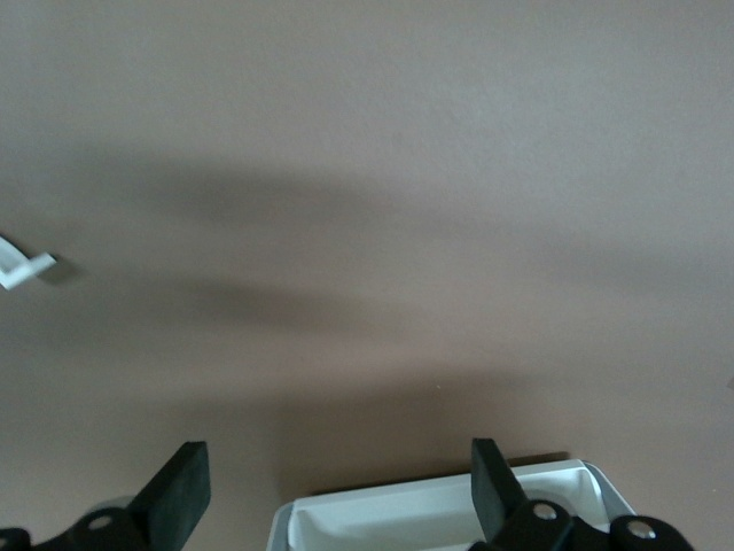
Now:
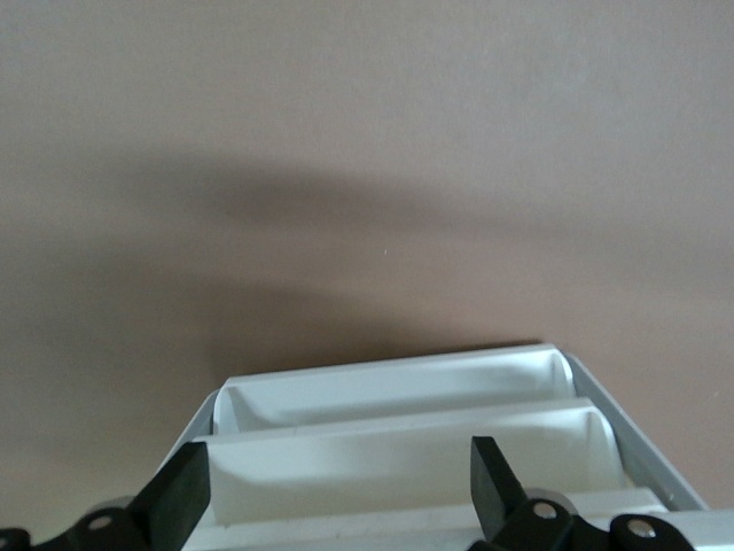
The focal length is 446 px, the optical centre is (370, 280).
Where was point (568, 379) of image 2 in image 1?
[597, 495]
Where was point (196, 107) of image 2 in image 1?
[279, 276]
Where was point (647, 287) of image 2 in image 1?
[654, 407]
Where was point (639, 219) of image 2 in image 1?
[647, 355]
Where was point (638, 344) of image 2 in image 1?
[648, 452]
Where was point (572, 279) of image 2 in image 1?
[594, 403]
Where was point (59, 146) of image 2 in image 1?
[152, 309]
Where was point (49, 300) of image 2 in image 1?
[131, 437]
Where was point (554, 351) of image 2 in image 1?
[582, 468]
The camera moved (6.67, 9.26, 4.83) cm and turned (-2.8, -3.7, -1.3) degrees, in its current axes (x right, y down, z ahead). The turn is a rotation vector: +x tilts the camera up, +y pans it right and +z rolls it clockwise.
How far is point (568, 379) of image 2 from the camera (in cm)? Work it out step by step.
Same point in image 1: (597, 495)
Lens distortion: small
Corrected for the turn = (597, 495) rotated by (2.8, 3.7, 1.3) degrees = (624, 481)
Disparity in y = 481 - 379 = 102 px
Pixels from centre = 481 - 280 = 201 px
Depth = (focal length * move down - pixels from centre * move ahead) / disparity = (446 * 9.26 - 201 * 4.83) / 102 = (4129.96 - 970.83) / 102 = 3159.13 / 102 = 31.0 cm
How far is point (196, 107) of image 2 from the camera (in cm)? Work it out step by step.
Same point in image 1: (279, 276)
Lens distortion: small
Corrected for the turn = (279, 276) rotated by (2.8, 3.7, 1.3) degrees = (309, 253)
Disparity in y = 253 - 107 = 146 px
Pixels from centre = 253 - 280 = -27 px
Depth = (focal length * move down - pixels from centre * move ahead) / disparity = (446 * 9.26 - (-27) * 4.83) / 146 = (4129.96 - (-130.41)) / 146 = 4260.37 / 146 = 29.2 cm
